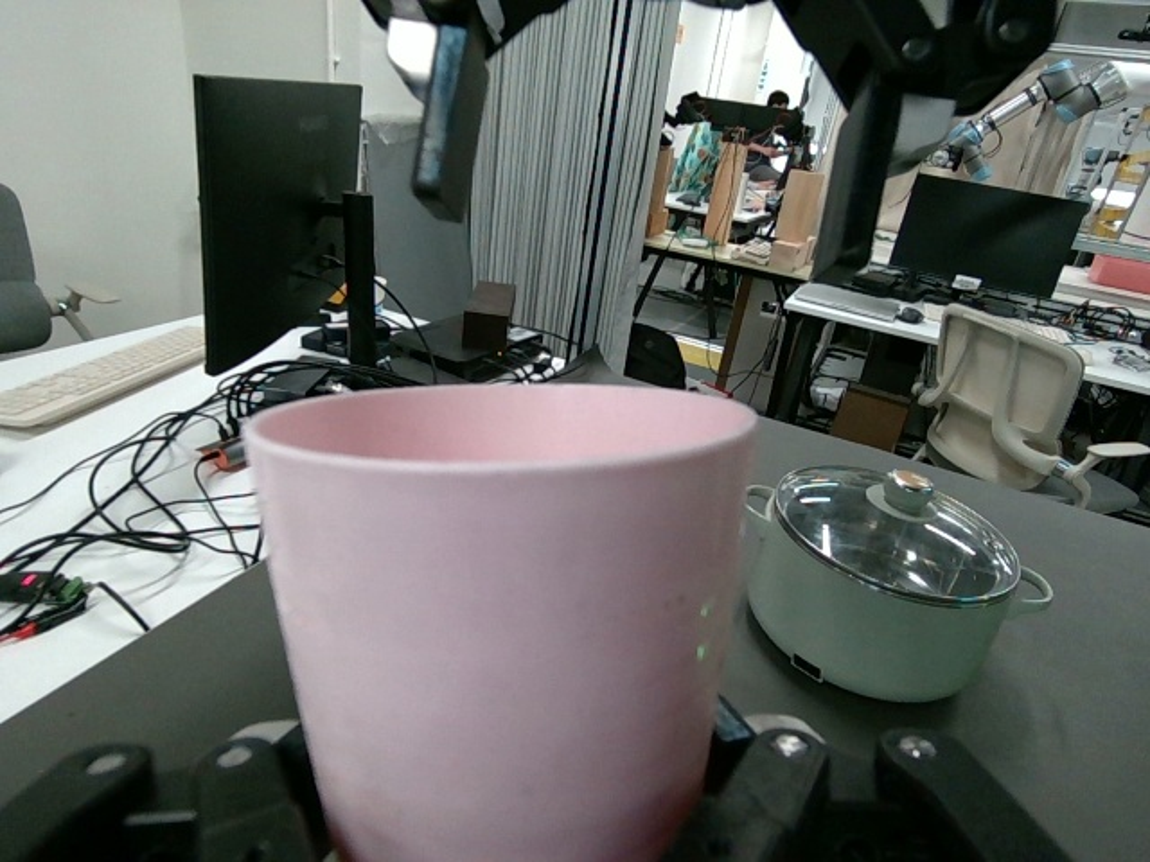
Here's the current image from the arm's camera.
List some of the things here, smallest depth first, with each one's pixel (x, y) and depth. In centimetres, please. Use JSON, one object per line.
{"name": "black computer monitor", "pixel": [277, 160], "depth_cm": 82.9}
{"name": "white keyboard", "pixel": [56, 397], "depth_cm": 95.7}
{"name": "small brown box", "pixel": [487, 313], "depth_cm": 123.4}
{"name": "gray office chair", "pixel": [26, 311], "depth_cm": 167.4}
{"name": "beige office chair", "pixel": [1003, 395], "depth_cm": 176.9}
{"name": "white keyboard", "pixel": [933, 311], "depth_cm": 226.6}
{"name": "black computer monitor", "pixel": [1012, 241], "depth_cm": 227.4}
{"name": "gray curtain", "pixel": [568, 146], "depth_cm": 231.6}
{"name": "small brown box", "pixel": [786, 255], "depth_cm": 251.6}
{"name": "white keyboard", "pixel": [755, 250], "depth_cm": 264.4}

